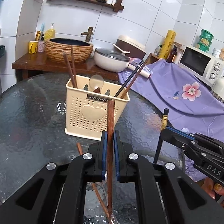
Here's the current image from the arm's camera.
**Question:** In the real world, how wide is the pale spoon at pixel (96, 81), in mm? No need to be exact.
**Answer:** 35 millimeters

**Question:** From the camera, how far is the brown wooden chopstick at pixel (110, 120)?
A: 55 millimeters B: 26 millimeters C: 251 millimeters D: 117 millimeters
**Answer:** D

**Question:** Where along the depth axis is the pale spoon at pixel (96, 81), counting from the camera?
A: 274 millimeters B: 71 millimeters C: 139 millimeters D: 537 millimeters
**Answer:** A

